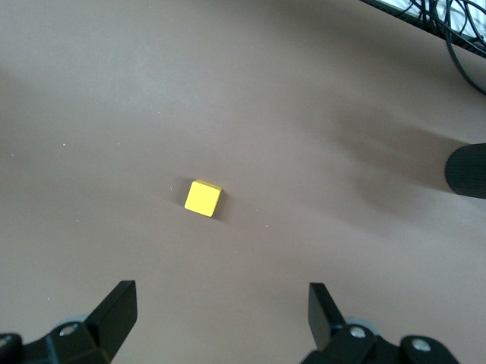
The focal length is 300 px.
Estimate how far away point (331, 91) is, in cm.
53.2
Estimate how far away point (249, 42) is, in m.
0.529
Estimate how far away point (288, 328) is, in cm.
57.7
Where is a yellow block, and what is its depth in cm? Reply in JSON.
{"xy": [203, 196], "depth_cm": 50.6}
